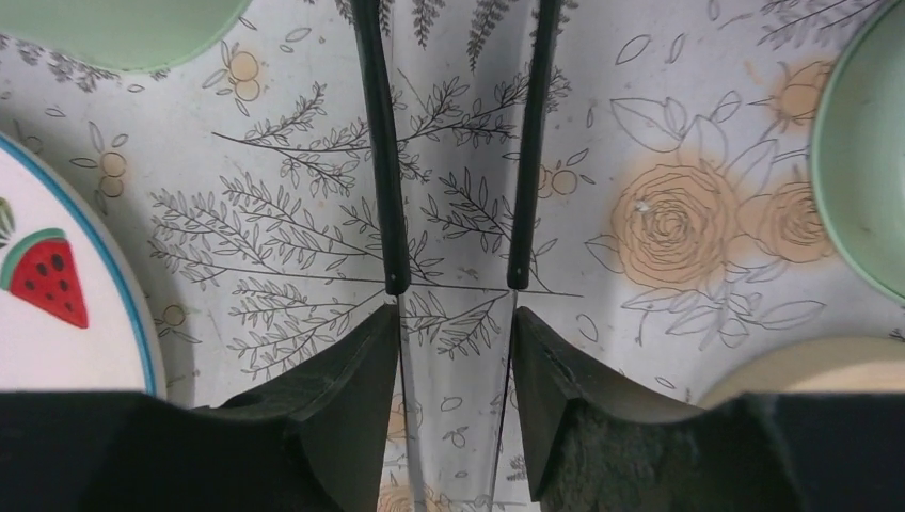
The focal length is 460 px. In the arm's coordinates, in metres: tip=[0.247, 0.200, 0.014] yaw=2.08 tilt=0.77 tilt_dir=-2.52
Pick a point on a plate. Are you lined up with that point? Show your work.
Plate: at (859, 125)
Spot straight below the gripper: (458, 310)
Gap right in the image ≈ 0.121 m
Gap up in the image ≈ 0.059 m
Image right, in the arm's axes = (cos(yaw), sin(yaw)) = (cos(2.08), sin(2.08)) = (-0.487, 0.873)
Image up, in the arm's axes = (-sin(yaw), cos(yaw)) = (-0.873, -0.487)
Move = gap right · image right + gap up · image up = 0.121 · (-0.487, 0.873) + 0.059 · (-0.873, -0.487) = (-0.110, 0.077) m
Goal = tip + move = (0.247, 0.200) + (-0.110, 0.077) = (0.137, 0.277) m
Length of the move = √((-0.110)² + 0.077²) = 0.134 m
Lined up (within 0.02 m)? 0.134 ≥ 0.02, so no
